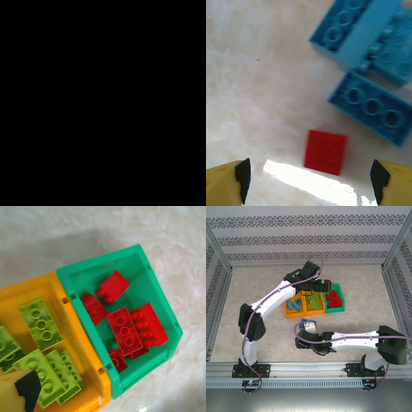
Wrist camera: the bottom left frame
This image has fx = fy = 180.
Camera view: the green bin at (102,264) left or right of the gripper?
left
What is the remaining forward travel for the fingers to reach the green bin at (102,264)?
159 millimeters
